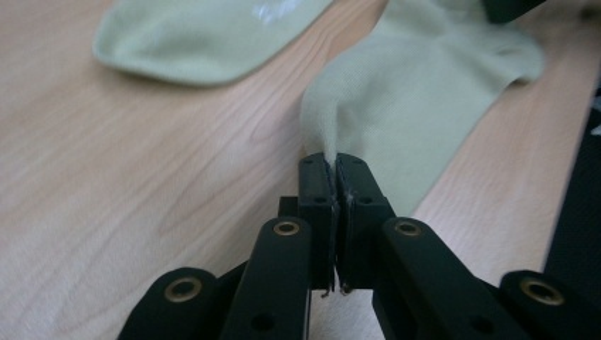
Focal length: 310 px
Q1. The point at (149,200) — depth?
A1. Somewhere near 4.5 inches.

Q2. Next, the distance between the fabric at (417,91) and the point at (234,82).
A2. Best guess: 3.6 inches.

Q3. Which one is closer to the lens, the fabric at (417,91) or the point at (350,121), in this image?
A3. Pretty sure it's the point at (350,121).

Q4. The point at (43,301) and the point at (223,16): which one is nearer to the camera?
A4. The point at (43,301) is closer to the camera.

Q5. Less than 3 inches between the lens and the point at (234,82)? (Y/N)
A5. N.

